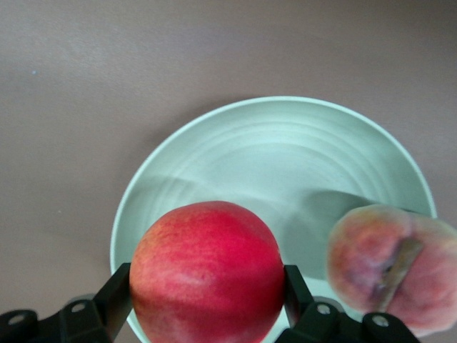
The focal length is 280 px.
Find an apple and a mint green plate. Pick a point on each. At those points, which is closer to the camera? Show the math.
Apple: pixel (207, 268), depth ≈ 11.9 cm
Mint green plate: pixel (297, 160), depth ≈ 20.3 cm
Depths: 11.9 < 20.3
Answer: apple
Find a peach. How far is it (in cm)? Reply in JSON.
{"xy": [365, 239], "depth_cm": 14.8}
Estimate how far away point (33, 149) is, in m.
0.198
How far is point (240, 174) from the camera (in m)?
0.202
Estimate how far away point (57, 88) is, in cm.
19.1
